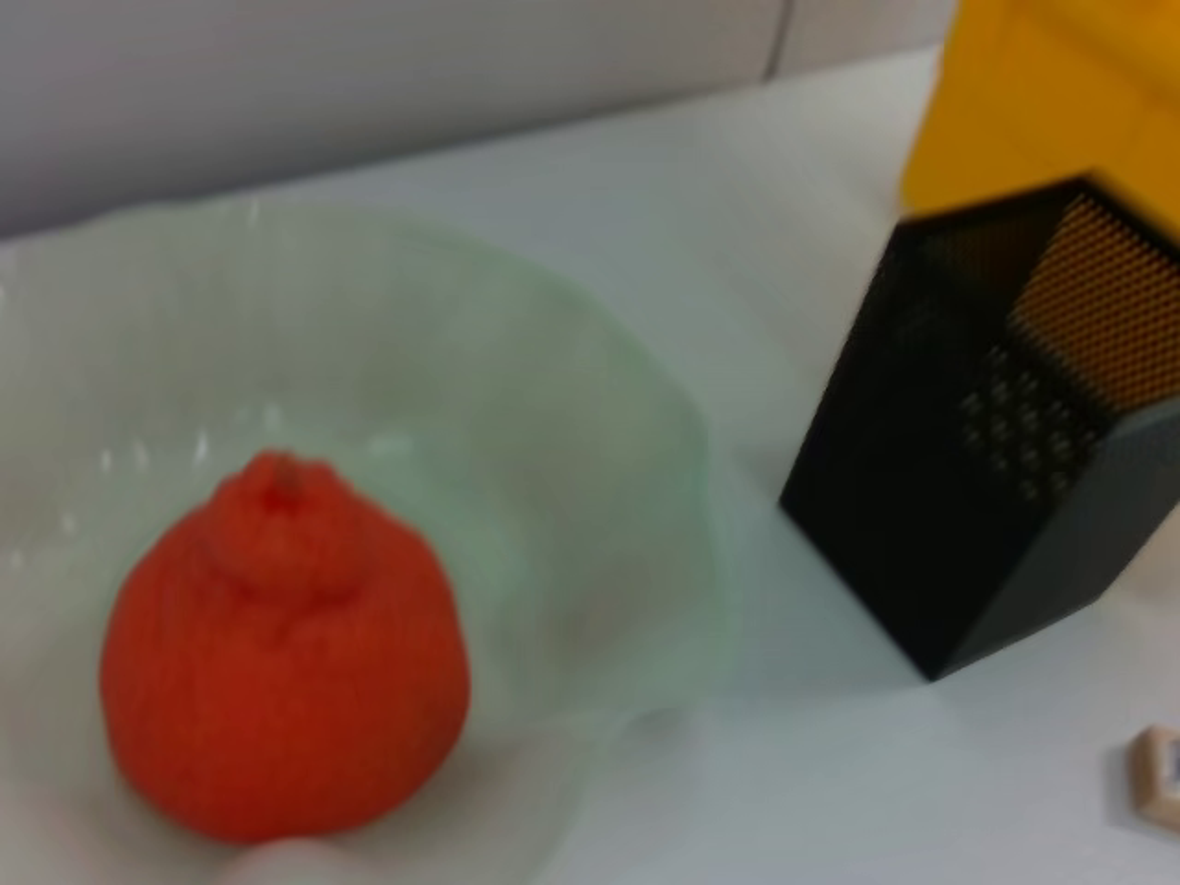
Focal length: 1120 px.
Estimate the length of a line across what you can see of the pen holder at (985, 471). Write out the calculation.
Physical span ≈ 13.4 cm
Opposite edges: (910, 658), (1109, 193)
Span in pixels = √((1109 - 910)² + (658 - 193)²) = 506 px
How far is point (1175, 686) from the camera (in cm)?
32.2
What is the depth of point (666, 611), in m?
0.281
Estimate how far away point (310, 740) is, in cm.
25.1
